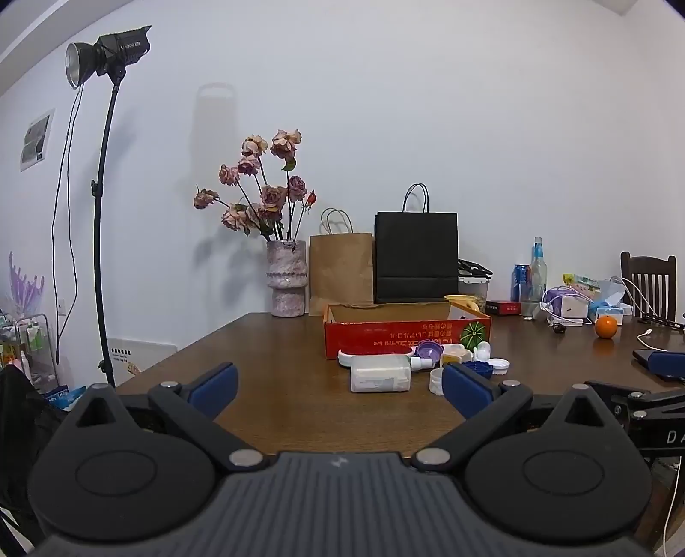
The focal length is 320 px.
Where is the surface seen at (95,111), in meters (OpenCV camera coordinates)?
(-1.268, -0.897, 1.096)

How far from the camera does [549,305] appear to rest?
816mm

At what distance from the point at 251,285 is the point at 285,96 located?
0.723m

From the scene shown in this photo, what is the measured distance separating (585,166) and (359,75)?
3.254 feet

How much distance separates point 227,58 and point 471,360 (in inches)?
55.26

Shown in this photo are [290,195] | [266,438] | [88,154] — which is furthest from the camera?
[88,154]

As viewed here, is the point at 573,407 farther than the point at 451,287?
No

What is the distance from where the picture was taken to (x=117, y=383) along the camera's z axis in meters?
1.201

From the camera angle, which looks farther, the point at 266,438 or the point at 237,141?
the point at 237,141

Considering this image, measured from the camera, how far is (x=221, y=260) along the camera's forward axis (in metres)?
1.118

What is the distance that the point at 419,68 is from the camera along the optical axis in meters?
0.996

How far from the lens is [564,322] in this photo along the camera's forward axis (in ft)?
2.472

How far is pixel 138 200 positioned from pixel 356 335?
1128mm

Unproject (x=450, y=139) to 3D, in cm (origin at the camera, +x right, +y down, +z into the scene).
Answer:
(39.3, -52.3, 101.6)

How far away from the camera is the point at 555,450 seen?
0.051 metres

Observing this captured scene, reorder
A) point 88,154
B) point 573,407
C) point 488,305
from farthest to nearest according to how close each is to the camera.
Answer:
point 88,154 > point 488,305 > point 573,407

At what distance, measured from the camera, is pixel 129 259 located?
114.7 cm

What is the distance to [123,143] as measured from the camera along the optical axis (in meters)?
1.103

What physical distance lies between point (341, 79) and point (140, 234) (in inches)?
39.85

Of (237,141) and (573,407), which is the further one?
(237,141)

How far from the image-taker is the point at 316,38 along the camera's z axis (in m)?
1.011

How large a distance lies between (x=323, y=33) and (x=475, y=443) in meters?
1.426

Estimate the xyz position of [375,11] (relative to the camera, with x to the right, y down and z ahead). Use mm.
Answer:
(145, -1160, 981)
